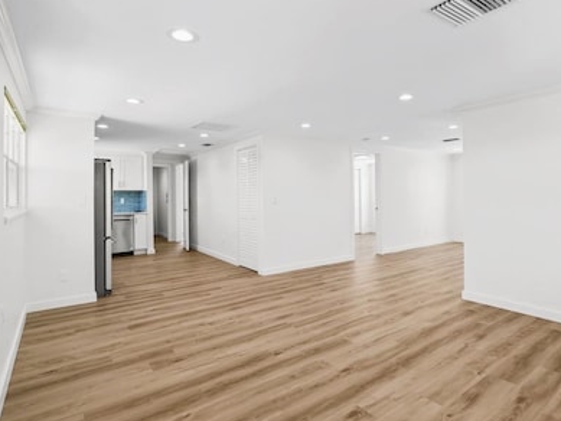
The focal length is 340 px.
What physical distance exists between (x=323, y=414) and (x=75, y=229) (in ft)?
12.5

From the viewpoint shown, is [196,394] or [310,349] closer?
[196,394]

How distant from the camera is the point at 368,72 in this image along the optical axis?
3012mm

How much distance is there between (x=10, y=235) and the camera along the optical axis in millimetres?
2922

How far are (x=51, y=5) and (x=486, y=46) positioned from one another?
291 cm

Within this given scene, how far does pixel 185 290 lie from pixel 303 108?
3019 millimetres

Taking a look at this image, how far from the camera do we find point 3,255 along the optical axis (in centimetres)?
258

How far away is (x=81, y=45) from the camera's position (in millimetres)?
2625

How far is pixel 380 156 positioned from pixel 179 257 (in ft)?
16.3

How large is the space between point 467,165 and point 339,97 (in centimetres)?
189

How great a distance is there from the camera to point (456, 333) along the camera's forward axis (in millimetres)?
3086

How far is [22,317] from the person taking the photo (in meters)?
3.66

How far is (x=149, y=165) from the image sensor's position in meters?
8.50

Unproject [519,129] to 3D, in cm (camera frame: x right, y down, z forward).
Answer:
(270, -91, 362)

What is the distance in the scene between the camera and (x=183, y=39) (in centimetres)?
248

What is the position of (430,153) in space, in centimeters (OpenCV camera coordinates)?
(383, -142, 828)

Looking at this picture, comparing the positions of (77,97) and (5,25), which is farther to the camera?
(77,97)

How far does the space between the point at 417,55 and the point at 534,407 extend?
2.59m

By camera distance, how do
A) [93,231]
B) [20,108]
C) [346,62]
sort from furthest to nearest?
[93,231] → [20,108] → [346,62]

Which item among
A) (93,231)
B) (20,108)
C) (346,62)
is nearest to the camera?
(346,62)

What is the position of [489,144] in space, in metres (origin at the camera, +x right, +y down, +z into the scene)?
(2.54, -0.78, 3.90)

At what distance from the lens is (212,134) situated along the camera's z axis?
19.7 feet
